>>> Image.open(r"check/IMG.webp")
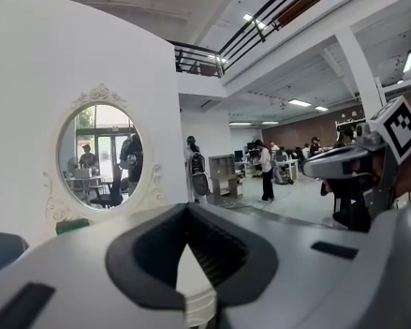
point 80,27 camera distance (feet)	1.4
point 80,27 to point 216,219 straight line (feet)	4.0
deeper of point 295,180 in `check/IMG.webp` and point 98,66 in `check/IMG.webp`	point 295,180 in `check/IMG.webp`
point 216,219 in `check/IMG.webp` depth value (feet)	0.3
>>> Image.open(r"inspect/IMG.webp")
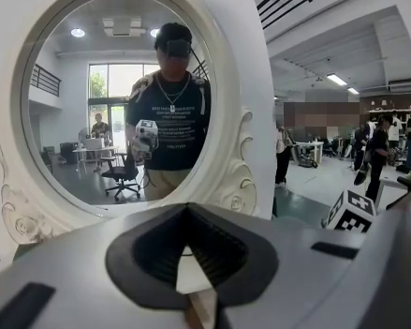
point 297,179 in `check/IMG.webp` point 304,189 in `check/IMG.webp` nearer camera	point 304,189 in `check/IMG.webp`
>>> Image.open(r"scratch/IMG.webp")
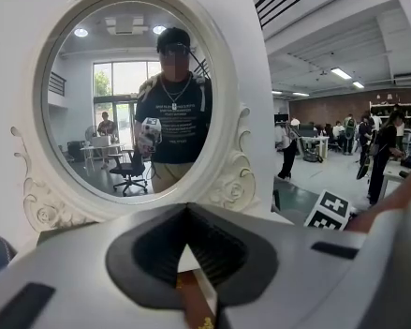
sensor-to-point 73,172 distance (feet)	0.9
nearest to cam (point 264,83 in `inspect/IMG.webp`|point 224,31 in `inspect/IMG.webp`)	point 224,31 in `inspect/IMG.webp`
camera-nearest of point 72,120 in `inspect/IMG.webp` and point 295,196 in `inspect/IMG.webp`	point 72,120 in `inspect/IMG.webp`
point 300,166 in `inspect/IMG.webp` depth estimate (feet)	14.5
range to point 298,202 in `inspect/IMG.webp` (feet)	7.2
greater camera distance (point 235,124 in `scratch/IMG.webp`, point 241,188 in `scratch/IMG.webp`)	point 241,188 in `scratch/IMG.webp`
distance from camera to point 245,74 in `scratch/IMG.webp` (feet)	1.2
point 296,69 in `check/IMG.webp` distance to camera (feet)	6.9
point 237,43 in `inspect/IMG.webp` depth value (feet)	1.0
